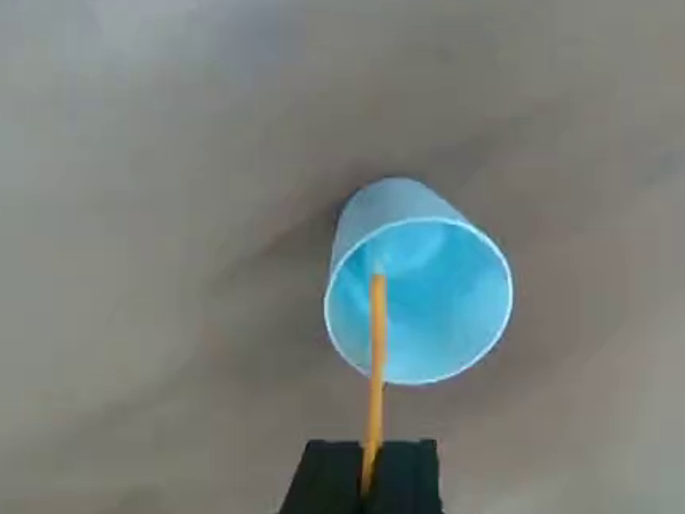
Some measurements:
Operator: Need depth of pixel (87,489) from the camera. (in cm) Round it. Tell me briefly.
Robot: Around 37 cm.
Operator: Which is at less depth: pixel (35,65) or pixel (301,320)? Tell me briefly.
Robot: Closer: pixel (35,65)
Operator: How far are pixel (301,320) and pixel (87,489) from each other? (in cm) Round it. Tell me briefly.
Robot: Estimated: 17 cm.
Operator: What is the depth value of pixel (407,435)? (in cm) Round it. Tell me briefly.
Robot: Depth: 37 cm.
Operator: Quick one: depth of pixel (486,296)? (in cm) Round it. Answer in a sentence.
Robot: The camera is 26 cm from pixel (486,296).
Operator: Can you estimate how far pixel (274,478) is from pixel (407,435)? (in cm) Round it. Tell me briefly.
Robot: About 9 cm, straight-line.
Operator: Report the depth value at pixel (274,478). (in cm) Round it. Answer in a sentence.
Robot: The camera is 38 cm from pixel (274,478).
